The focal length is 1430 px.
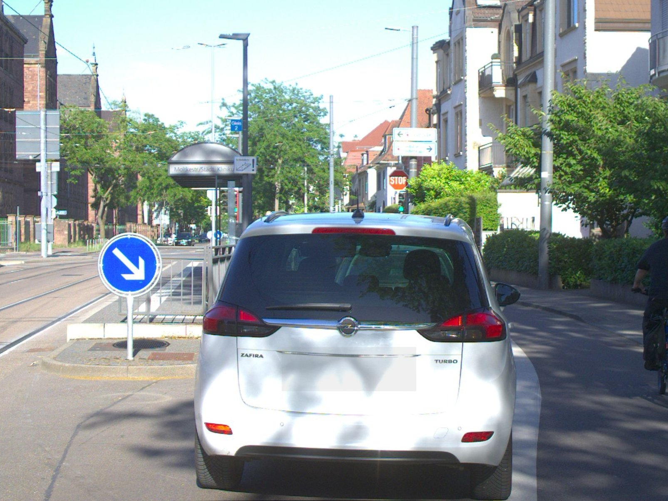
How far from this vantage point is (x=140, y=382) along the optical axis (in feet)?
46.3

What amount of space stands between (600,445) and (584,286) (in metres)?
24.1

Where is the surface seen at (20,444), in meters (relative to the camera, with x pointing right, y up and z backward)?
(-2.22, -1.37, -10.13)

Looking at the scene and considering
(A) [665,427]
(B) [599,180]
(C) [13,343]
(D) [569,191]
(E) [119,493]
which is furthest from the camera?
(D) [569,191]

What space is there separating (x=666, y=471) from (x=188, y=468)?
10.5 ft

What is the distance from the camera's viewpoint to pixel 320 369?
25.0ft

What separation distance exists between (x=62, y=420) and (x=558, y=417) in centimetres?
412

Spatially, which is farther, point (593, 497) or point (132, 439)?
point (132, 439)

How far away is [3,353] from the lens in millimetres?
17382

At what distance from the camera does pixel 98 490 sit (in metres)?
8.35

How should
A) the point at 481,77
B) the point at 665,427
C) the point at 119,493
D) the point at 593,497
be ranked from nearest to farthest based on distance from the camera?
the point at 119,493 < the point at 593,497 < the point at 665,427 < the point at 481,77

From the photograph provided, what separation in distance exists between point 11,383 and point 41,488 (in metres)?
5.87

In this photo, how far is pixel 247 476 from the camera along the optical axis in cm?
838

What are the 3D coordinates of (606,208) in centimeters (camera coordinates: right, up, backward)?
(706, 107, -3713)

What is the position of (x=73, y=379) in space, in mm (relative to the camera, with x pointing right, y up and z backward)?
(-2615, -1287, -14320)

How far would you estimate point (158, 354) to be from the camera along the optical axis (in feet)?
49.9

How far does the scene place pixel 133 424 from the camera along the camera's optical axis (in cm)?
1107

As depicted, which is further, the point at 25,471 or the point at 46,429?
the point at 46,429

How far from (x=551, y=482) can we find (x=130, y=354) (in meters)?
7.13

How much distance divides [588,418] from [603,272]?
22.3m

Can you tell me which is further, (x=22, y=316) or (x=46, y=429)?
(x=22, y=316)

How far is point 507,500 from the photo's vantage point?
7.93 m

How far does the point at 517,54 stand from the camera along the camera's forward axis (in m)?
66.1
